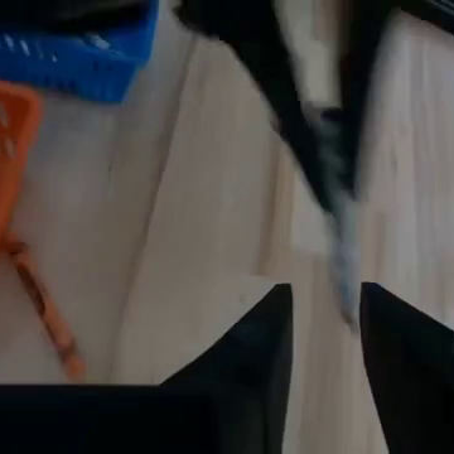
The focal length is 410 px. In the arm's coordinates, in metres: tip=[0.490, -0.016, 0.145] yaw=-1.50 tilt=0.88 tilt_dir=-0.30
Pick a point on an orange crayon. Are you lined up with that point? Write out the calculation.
Orange crayon: at (40, 309)
Where the gripper would land if it went straight down: (197, 363)
Gap right in the picture ~ -0.084 m
Gap up in the picture ~ 0.020 m
Picture right, in the arm's axes = (cos(yaw), sin(yaw)) = (cos(-1.50), sin(-1.50)) = (0.071, -0.997)
Picture up, in the arm's axes = (-sin(yaw), cos(yaw)) = (0.997, 0.071)
Move = gap right * picture right + gap up * picture up = -0.084 * (0.071, -0.997) + 0.020 * (0.997, 0.071) = (0.014, 0.085) m
Target = tip + move = (0.490, -0.016) + (0.014, 0.085) = (0.504, 0.069) m
Length of the move = sqrt(0.014**2 + 0.085**2) = 0.086 m
Lined up (within 0.02 m)? 0.086 >= 0.02, so no
